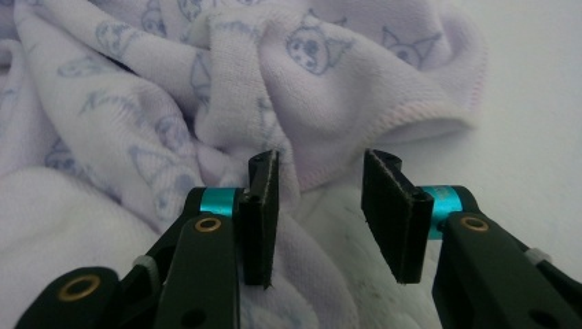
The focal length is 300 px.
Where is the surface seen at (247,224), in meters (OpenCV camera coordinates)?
(-0.010, 0.015, 0.074)

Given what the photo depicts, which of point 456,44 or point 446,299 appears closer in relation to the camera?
point 446,299

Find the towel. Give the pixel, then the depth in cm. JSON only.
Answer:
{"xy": [275, 88], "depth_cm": 11.3}

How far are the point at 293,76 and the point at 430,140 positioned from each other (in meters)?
0.058

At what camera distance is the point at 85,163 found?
4.59 inches

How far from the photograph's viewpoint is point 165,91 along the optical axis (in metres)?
0.130

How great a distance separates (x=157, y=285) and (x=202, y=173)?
0.059 metres

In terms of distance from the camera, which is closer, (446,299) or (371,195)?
(446,299)

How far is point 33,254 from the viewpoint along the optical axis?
0.319 ft

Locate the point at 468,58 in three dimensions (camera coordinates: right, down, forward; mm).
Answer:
(86, -51, 142)

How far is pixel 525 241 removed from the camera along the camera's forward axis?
10.2cm

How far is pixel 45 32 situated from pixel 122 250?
0.118 metres

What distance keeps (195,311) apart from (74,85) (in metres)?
0.114

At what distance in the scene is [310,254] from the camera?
0.089 meters

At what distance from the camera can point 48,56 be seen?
12.9 cm

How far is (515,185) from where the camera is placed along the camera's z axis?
0.113 m

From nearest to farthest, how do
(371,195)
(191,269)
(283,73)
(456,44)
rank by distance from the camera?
(191,269), (371,195), (283,73), (456,44)

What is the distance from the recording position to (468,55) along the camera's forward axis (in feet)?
0.467
